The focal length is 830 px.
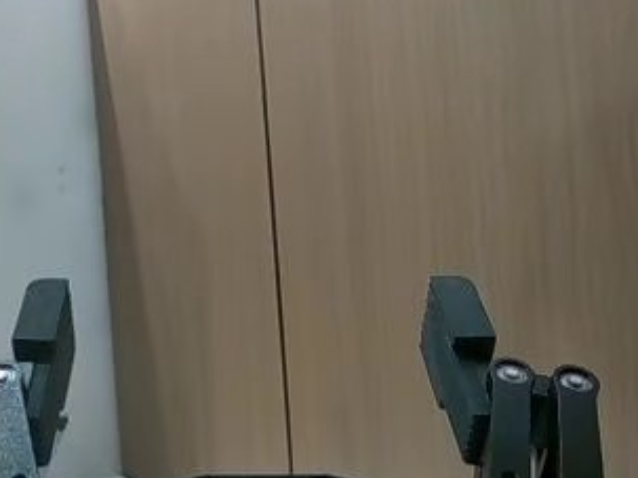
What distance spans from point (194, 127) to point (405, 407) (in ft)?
1.077

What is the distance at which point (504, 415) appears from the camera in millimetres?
159

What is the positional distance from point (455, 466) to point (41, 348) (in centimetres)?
45.1

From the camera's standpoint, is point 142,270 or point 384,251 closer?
point 384,251

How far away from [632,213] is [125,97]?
22.73 inches

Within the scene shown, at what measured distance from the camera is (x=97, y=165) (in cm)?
93.4

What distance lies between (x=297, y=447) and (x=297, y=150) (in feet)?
0.815

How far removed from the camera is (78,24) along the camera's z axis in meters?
0.901

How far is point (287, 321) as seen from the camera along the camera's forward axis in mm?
690

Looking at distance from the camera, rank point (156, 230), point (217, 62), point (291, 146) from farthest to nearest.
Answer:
point (156, 230), point (217, 62), point (291, 146)

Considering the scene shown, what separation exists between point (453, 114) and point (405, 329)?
0.503 ft

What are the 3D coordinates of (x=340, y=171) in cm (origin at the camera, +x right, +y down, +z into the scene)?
(1.4, -5.0, 61.7)

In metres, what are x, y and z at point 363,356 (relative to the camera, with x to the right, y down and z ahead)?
(0.030, 0.086, 0.624)

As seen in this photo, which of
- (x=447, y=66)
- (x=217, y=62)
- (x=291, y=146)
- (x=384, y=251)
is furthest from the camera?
(x=217, y=62)

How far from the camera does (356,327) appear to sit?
2.052ft

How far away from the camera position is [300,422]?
2.283 ft

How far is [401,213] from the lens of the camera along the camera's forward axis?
57.4cm

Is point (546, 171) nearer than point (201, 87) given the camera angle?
Yes

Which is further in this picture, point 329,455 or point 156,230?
point 156,230

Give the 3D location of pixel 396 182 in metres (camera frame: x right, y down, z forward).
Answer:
(0.051, -0.039, 0.572)

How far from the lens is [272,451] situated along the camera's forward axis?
73.2cm

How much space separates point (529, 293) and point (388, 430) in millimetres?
174

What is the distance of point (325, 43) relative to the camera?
612 millimetres
